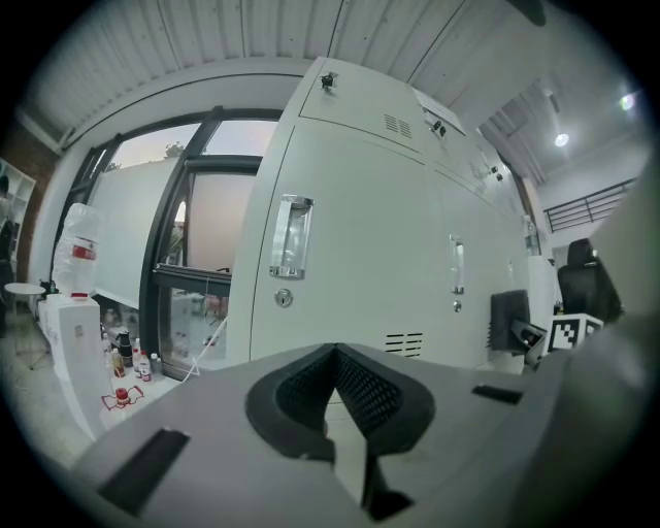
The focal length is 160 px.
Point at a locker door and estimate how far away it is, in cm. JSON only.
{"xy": [351, 259], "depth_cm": 20.1}
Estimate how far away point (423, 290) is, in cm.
22.1
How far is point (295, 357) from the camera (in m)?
0.086
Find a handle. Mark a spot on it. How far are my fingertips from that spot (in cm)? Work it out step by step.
Where the fingertips would meet: pixel (342, 336), depth ≈ 11.0 cm
Handle: pixel (290, 238), depth ≈ 18.8 cm
Ahead = object depth − fingertip depth = 18.8 − 11.0 = 7.8 cm
Right of the fingertips ≈ -6.0 cm
Down from the fingertips ≈ -8.6 cm
Straight-line distance = √(ahead² + right² + down²) = √(7.8² + (-6.0)² + (-8.6)²) = 13.1 cm
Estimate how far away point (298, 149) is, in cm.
20.6
